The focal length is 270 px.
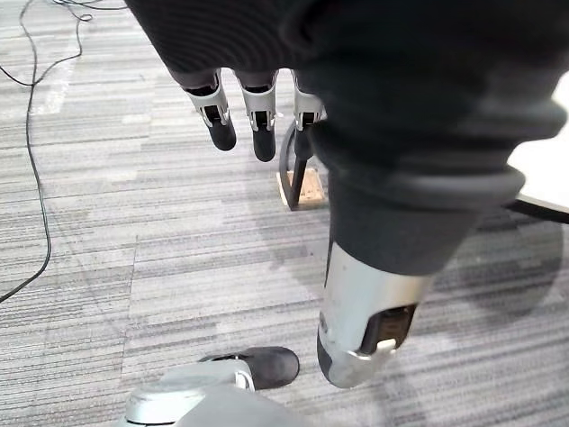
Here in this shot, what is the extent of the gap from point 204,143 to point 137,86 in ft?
1.235

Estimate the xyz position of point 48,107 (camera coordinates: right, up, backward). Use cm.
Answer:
(-77.0, 34.4, -91.7)

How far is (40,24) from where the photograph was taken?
3.835 ft

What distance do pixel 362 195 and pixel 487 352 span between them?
0.753m

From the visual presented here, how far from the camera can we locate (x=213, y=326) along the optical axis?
0.594 meters

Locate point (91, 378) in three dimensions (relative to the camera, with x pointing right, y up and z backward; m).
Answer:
(-0.376, -0.323, -0.531)

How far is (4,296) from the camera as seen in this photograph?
602 millimetres

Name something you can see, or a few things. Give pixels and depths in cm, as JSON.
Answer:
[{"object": "grey carpet floor", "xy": [131, 267], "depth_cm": 65.4}]

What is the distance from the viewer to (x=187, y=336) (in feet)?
1.906

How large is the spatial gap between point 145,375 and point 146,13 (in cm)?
64.3

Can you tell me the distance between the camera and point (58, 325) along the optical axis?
0.578 metres

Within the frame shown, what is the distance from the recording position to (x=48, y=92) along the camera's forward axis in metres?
0.955

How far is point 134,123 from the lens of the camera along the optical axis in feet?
2.965

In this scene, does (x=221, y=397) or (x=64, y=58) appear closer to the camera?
(x=221, y=397)

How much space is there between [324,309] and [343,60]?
3.33 inches

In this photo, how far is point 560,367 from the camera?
584mm

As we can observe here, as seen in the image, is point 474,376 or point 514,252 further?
point 514,252

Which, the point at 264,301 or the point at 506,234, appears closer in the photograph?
the point at 264,301
